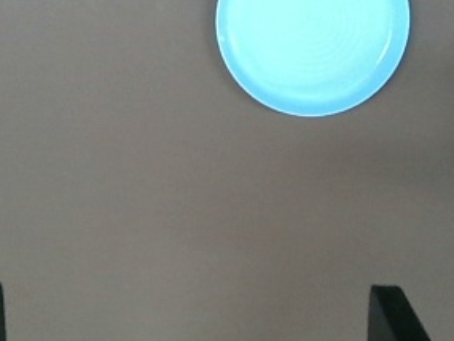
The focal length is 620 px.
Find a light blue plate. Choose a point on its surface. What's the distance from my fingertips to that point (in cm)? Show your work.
Where the fingertips would meet: at (186, 320), depth ≈ 16.4 cm
Light blue plate: at (313, 11), depth ≈ 60.6 cm
Ahead = object depth - fingertip depth = 60.6 - 16.4 = 44.2 cm
Right of the fingertips ≈ 9.7 cm
Down from the fingertips ≈ -13.5 cm
Distance = √(ahead² + right² + down²) = √(44.2² + 9.7² + (-13.5)²) = 47.2 cm
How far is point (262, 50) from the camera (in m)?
0.616
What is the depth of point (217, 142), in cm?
64.1
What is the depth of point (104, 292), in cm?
67.6
